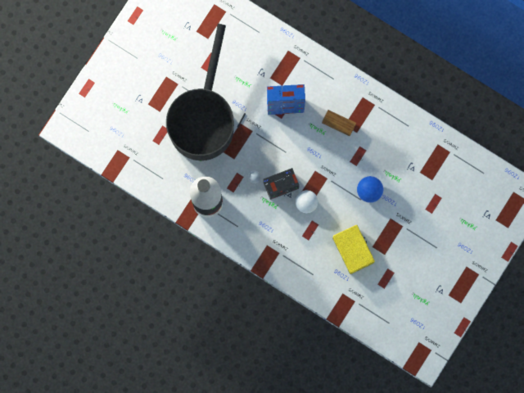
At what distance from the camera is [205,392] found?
4.971 m

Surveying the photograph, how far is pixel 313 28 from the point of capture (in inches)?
201.56

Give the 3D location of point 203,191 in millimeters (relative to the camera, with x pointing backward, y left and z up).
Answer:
(-4048, 138, 11)

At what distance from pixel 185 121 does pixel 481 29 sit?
85.6 centimetres

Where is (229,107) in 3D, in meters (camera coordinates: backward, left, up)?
(-4.277, 0.080, 0.221)

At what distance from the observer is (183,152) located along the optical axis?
4.283 m

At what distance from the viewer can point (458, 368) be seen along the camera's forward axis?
497.8cm

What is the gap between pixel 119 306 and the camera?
5.006 m

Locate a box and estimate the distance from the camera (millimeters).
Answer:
[286,99], 4197 millimeters

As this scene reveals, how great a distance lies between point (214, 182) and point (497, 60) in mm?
1058

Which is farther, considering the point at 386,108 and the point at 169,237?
the point at 169,237

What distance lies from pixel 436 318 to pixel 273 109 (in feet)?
2.177

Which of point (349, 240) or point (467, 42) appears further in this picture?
point (467, 42)

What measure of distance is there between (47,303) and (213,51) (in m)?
1.112

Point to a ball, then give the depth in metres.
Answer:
(370, 189), 4.277 metres

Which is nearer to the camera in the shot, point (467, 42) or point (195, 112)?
point (195, 112)

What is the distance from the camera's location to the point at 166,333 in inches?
196.66

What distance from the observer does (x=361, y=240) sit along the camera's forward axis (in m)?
4.285

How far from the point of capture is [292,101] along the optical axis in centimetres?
421.0
